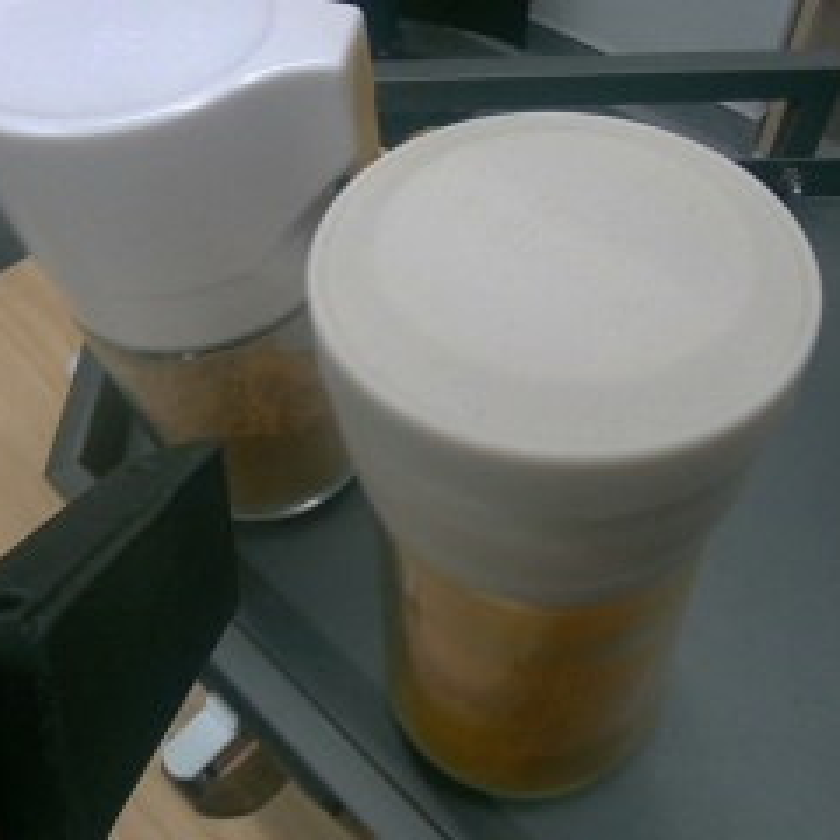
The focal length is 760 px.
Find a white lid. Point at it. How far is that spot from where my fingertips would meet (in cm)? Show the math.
Where the fingertips would meet: pixel (559, 465), depth ≈ 11.2 cm
White lid: pixel (565, 274), depth ≈ 7.6 cm
Ahead = object depth − fingertip depth = 7.6 − 11.2 = -3.6 cm
Right of the fingertips ≈ -0.2 cm
Down from the fingertips ≈ -2.1 cm
Distance = √(ahead² + right² + down²) = √((-3.6)² + (-0.2)² + (-2.1)²) = 4.2 cm
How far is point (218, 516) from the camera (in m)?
0.091
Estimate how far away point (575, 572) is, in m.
0.082
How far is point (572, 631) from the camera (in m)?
0.098
